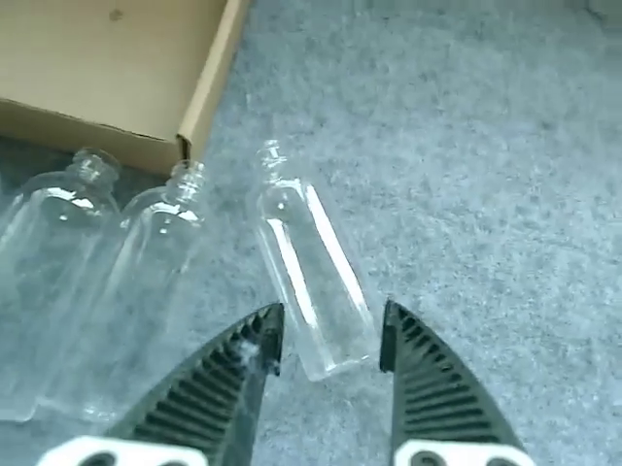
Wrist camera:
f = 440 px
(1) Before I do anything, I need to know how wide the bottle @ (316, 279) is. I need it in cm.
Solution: 4.1 centimetres
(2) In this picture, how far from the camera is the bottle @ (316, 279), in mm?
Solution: 217 millimetres
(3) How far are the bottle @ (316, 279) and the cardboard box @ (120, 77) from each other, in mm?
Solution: 149 millimetres
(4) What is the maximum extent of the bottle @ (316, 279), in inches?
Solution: 4.9 inches
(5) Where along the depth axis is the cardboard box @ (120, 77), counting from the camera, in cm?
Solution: 23.2 centimetres
